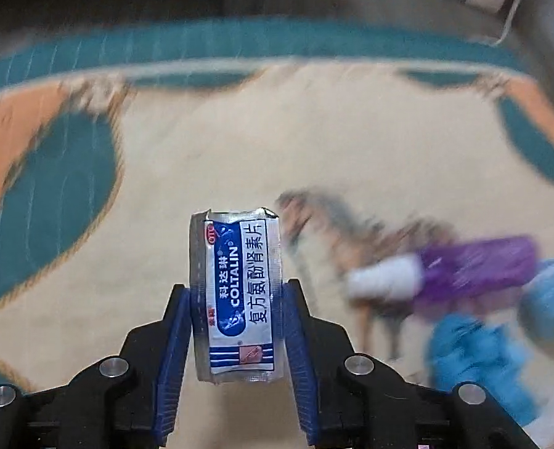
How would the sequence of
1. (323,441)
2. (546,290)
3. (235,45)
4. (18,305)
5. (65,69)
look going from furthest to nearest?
(235,45)
(65,69)
(546,290)
(18,305)
(323,441)

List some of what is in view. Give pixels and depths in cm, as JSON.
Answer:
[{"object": "patterned rug", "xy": [213, 140], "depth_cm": 21.9}, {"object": "purple tube", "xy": [472, 269], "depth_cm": 18.3}]

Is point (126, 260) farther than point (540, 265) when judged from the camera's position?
No

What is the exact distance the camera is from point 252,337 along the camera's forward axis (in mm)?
111

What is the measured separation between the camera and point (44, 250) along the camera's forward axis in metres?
0.173

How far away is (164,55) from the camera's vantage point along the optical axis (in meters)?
0.232

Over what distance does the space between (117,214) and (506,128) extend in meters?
0.301

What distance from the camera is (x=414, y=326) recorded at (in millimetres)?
195

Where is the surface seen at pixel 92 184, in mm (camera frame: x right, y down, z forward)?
(-103, -22, 193)

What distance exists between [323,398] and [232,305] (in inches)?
1.89

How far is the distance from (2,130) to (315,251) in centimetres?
20.8

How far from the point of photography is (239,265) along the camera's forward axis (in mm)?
115

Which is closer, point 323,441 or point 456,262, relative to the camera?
point 323,441

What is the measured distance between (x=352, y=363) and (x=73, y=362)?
0.140m

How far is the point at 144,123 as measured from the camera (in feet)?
0.699

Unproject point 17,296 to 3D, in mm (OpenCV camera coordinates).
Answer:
(-131, 39, 159)

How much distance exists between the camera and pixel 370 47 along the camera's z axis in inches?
10.66

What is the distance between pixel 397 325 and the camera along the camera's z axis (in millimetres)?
193
